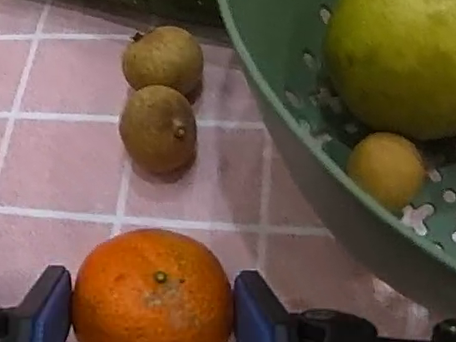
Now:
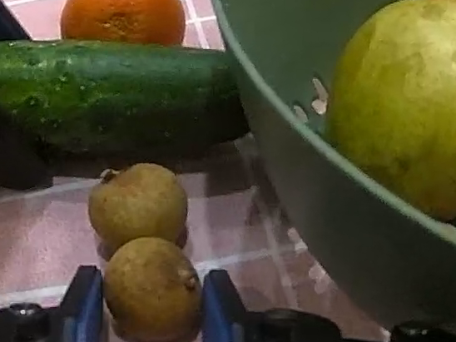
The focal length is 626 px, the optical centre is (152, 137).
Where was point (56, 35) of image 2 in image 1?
out of view
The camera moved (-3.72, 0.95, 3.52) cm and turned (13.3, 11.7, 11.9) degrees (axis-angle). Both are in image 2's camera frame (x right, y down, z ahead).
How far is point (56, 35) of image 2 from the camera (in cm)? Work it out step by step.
Match in image 1: out of view, so can't triangulate
Depth ≈ 26.3 cm
